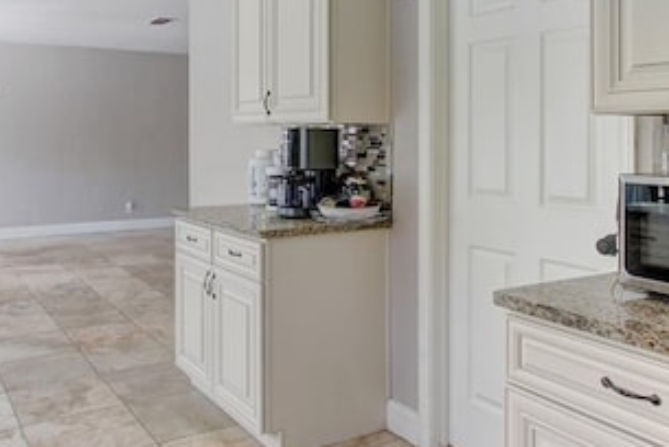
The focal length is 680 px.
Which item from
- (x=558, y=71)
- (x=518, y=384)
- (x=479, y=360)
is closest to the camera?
(x=518, y=384)

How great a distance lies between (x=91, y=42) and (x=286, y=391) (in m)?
6.71

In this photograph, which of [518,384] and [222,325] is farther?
[222,325]

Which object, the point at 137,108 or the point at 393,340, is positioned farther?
the point at 137,108

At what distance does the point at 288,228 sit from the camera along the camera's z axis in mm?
2805

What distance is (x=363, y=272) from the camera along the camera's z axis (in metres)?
3.04

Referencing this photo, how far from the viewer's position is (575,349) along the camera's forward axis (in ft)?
5.14

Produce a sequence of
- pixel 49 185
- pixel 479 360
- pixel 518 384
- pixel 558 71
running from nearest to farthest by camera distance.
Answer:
pixel 518 384, pixel 558 71, pixel 479 360, pixel 49 185

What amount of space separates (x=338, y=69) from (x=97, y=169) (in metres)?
6.81

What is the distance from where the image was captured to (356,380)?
307 cm

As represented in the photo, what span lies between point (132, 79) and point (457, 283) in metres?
7.21

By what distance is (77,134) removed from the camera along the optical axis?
8.62m

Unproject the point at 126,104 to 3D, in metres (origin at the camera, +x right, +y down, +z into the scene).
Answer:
(-2.85, -1.63, 8.94)

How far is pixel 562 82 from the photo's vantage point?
2.40 meters

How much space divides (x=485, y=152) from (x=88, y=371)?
2498mm

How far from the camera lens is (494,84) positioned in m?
2.62

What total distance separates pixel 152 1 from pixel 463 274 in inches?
166

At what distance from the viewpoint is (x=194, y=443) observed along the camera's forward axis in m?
2.97

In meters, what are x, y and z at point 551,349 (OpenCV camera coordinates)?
(0.47, 0.27, 1.62)

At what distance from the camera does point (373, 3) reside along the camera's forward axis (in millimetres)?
2894

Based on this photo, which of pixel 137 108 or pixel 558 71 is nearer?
pixel 558 71

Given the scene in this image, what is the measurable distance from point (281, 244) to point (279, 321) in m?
0.31

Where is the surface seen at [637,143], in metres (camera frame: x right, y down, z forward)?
(0.89, -0.25, 2.11)
